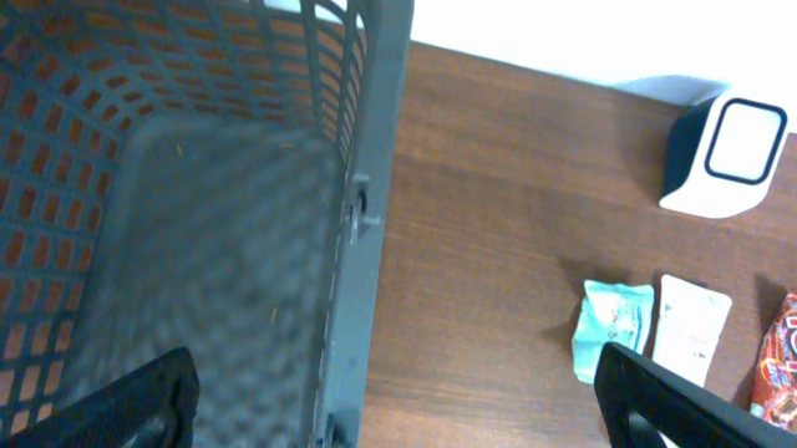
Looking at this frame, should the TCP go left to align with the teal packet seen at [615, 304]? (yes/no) No
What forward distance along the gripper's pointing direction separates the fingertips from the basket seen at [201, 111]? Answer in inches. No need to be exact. Around 15 in forward.
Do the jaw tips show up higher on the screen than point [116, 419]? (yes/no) Yes.
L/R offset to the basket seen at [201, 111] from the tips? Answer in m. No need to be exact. 0.21 m to the left.
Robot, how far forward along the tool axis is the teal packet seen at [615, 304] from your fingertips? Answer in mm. Around 284 mm forward.
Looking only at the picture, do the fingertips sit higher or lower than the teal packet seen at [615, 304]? In the picture, the fingertips appear lower than the teal packet seen at [615, 304].
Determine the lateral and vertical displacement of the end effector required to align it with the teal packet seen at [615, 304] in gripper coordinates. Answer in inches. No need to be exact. You'd move 9 in to the right and 8 in down.
